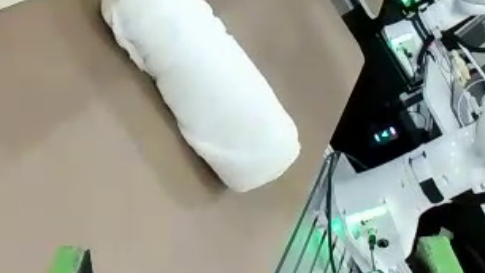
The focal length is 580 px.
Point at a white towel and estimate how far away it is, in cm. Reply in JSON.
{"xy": [232, 116], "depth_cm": 47.6}
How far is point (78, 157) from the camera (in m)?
0.39
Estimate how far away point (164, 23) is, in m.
0.47
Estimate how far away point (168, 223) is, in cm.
43.6
